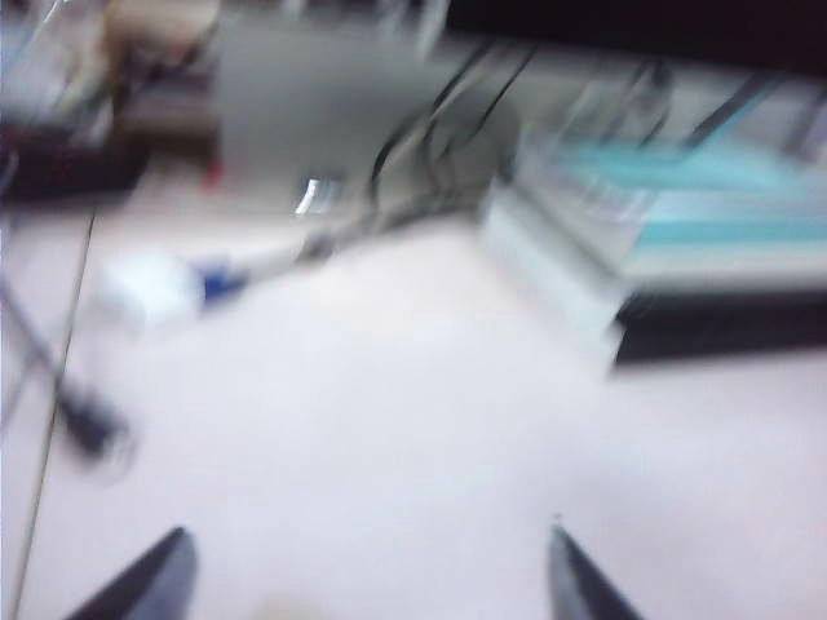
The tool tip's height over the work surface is 14.0 centimetres.
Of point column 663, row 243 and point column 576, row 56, point column 576, row 56 is higher.
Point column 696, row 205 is 9.8 centimetres above the work surface.
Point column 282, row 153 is 4.4 centimetres above the work surface.
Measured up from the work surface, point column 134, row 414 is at 0.0 centimetres.
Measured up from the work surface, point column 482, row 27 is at 18.5 centimetres.
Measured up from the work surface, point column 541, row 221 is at 4.9 centimetres.
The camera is 22.3 centimetres above the work surface.
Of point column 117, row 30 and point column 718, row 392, point column 718, row 392 is lower.
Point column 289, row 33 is 14.2 centimetres above the work surface.
